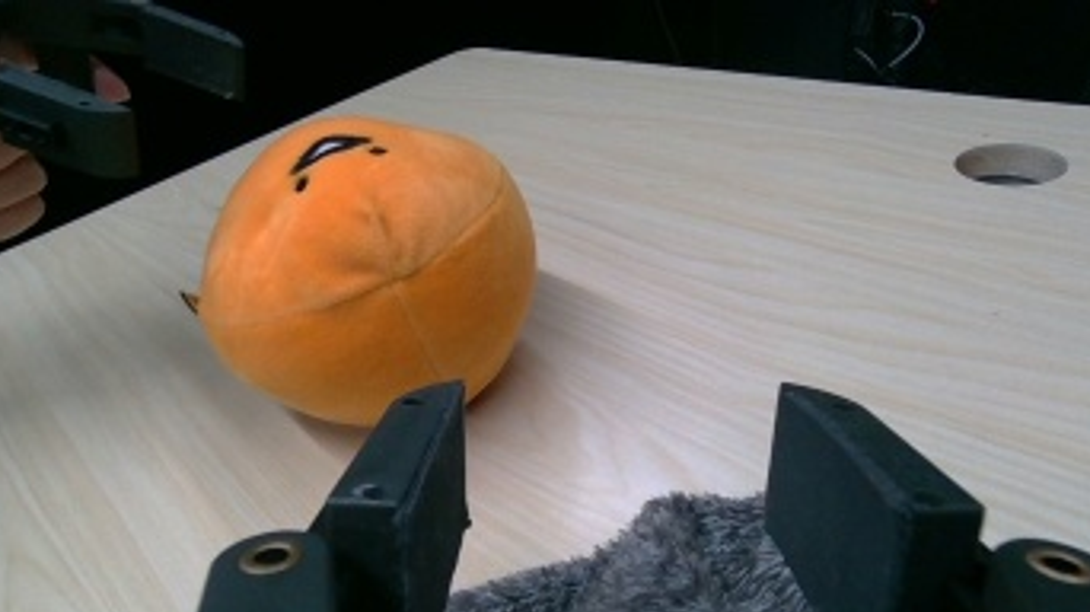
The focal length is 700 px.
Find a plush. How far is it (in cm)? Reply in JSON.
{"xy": [361, 304], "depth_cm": 21.3}
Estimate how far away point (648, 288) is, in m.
0.32
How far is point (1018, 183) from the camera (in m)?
0.34
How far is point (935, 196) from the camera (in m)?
0.34
